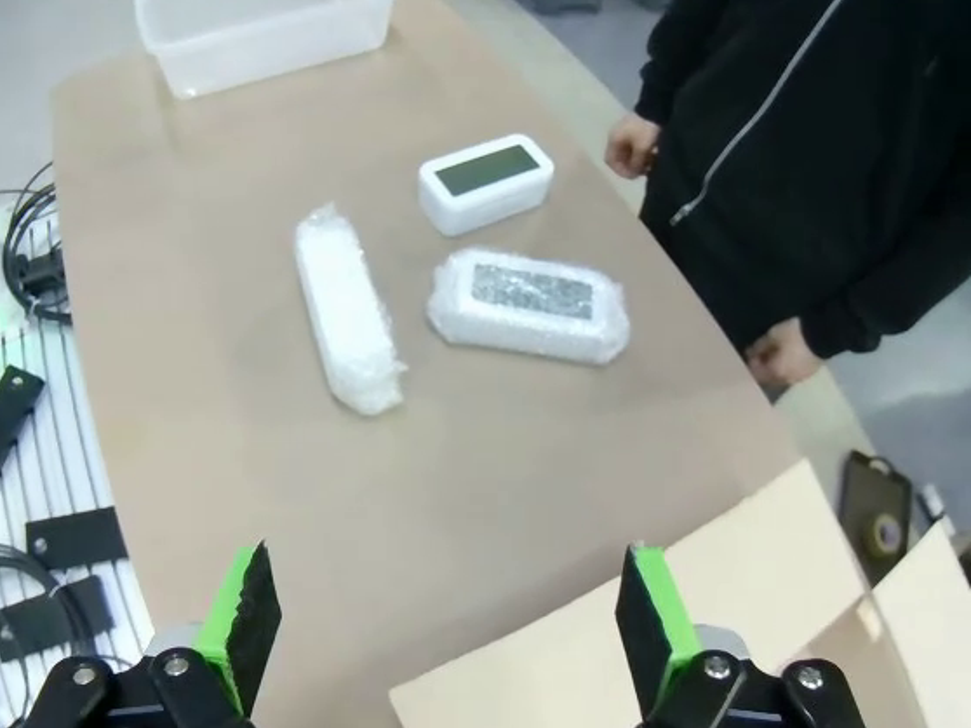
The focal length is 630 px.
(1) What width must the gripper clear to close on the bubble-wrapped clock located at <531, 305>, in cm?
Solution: It measures about 8.1 centimetres.
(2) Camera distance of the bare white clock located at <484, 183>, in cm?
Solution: It's about 60.8 centimetres away.
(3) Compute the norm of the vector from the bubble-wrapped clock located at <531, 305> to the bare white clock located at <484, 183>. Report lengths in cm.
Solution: They're about 15.1 centimetres apart.
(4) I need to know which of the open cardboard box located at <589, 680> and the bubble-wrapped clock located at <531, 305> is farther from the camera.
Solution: The bubble-wrapped clock lies farther out.
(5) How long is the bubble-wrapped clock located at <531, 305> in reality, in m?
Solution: My estimate is 0.176 metres.
